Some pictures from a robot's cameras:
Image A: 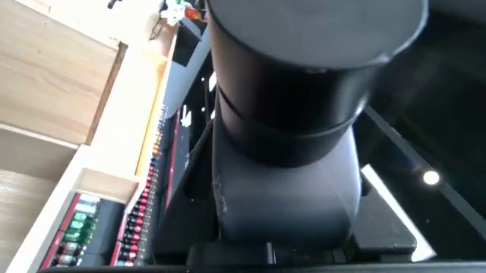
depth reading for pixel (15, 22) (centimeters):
49.1
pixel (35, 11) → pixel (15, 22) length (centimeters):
5.0
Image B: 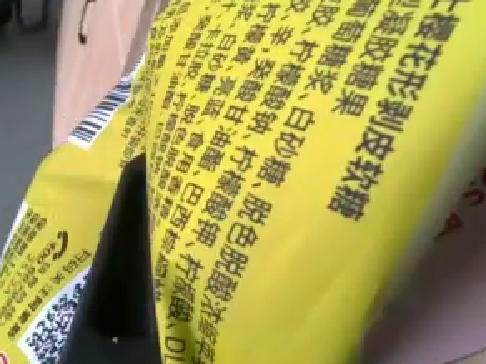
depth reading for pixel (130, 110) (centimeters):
12.9
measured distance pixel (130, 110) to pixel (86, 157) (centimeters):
1.6
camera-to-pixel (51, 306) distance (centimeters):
11.1
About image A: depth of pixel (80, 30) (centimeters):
51.7
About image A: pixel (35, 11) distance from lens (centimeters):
48.6
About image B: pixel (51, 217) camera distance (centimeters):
12.4
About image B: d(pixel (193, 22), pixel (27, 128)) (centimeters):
185.5
